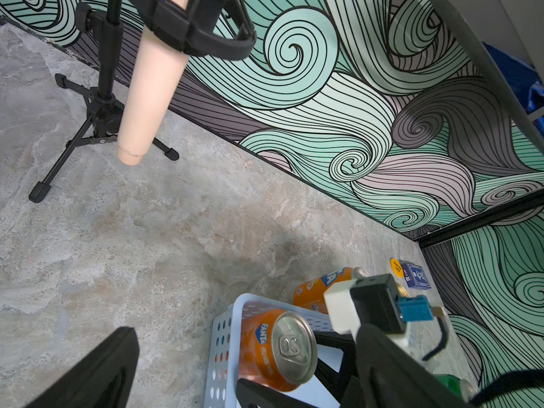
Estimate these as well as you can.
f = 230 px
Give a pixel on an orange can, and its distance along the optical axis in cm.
(x=276, y=349), 19.7 cm
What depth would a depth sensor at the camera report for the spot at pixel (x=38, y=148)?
24.7 cm
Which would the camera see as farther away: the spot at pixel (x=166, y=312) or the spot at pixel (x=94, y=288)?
the spot at pixel (x=166, y=312)
